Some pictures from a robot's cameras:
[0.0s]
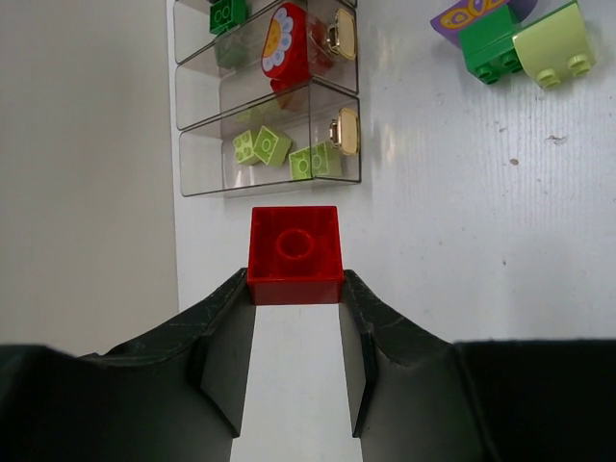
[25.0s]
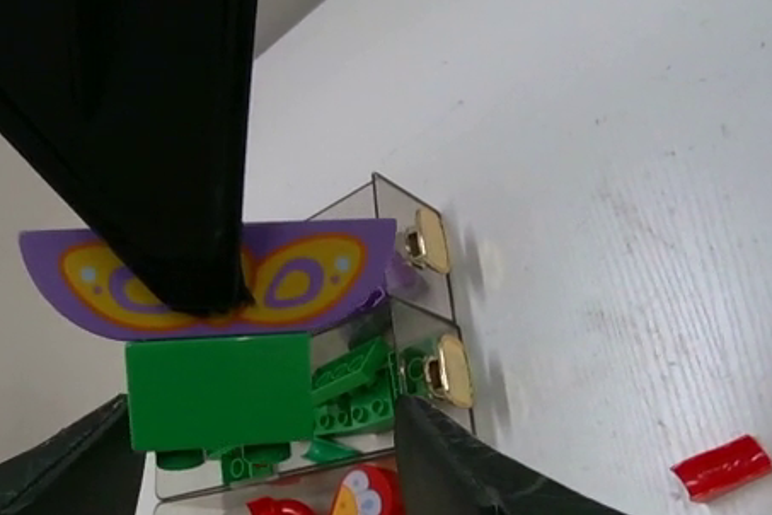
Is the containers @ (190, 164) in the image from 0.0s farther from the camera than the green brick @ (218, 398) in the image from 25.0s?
yes
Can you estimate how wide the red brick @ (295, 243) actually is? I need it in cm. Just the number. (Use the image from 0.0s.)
3
